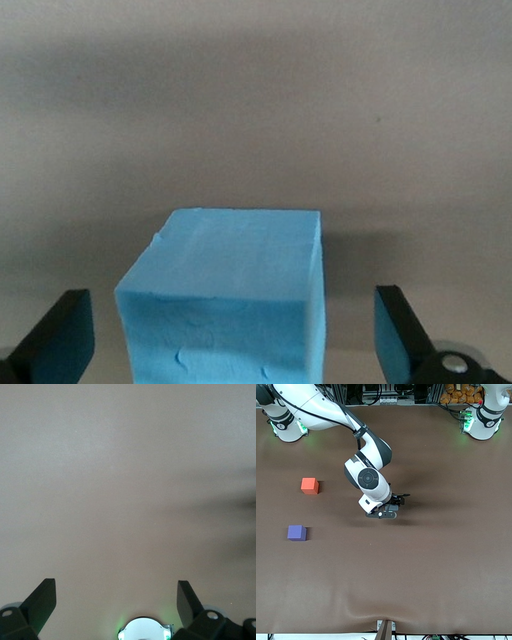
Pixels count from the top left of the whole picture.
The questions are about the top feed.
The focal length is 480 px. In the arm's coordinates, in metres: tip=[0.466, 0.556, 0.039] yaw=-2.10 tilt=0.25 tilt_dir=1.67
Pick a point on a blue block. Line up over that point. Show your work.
Blue block: at (220, 314)
Spot straight below the gripper: (234, 298)
Gap right in the image ≈ 0.004 m
Gap up in the image ≈ 0.015 m, after correcting for the viewing angle (in raw pixels, the point is below the landing spot)
Image right, in the arm's axes = (cos(yaw), sin(yaw)) = (cos(-2.10), sin(-2.10)) = (-0.505, -0.863)
Image up, in the arm's axes = (-sin(yaw), cos(yaw)) = (0.863, -0.505)
Move = gap right * image right + gap up * image up = 0.004 * (-0.505, -0.863) + 0.015 * (0.863, -0.505) = (0.011, -0.011) m
New position = tip + move = (0.466, 0.556) + (0.011, -0.011) = (0.477, 0.545) m
Distance to move = sqrt(0.011^2 + (-0.011)^2) = 0.016 m
Lined up to begin with (within 0.02 m)? 0.016 < 0.02, so yes
